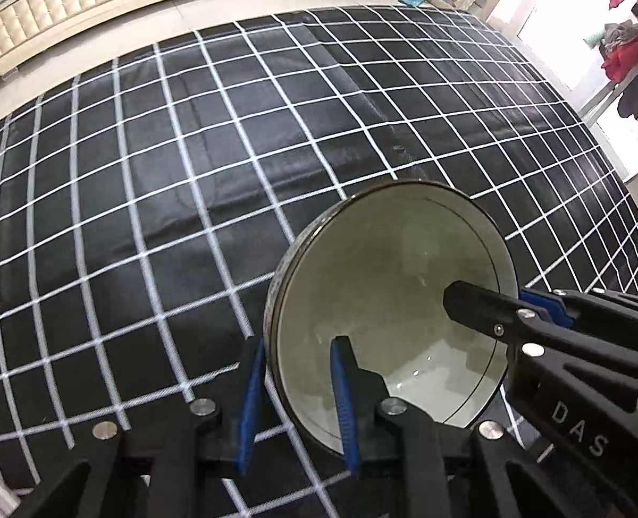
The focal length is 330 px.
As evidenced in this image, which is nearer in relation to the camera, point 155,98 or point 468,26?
point 155,98

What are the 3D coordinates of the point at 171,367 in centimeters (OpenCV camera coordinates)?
(-9.0, 6.8, 18.0)

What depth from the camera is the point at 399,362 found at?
0.140 metres

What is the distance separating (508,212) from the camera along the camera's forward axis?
0.874 feet

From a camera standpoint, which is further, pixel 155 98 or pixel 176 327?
pixel 155 98

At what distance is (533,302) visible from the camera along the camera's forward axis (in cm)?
11.8

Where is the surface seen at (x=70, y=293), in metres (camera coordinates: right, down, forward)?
(-0.175, 0.025, 0.181)

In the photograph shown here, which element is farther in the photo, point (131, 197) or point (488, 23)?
point (488, 23)

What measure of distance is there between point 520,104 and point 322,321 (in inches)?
16.51

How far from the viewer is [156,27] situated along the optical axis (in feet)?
2.973

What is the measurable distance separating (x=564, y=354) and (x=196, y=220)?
0.726 feet

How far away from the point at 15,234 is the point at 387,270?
28.8 centimetres

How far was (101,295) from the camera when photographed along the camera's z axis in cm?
18.6

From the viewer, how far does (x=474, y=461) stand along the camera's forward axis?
59 mm

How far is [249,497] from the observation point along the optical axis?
0.521ft

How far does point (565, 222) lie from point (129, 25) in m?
1.506

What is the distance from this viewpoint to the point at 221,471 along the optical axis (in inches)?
2.40

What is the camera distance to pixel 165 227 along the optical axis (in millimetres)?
210

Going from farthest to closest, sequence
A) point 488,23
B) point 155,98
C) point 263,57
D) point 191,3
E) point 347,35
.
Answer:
point 488,23, point 191,3, point 347,35, point 263,57, point 155,98

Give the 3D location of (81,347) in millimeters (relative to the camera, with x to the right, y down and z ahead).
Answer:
(-159, 61, 171)

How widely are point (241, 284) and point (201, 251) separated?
3.6 cm

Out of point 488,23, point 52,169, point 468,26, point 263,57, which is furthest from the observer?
point 488,23

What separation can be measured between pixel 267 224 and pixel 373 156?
4.26 inches
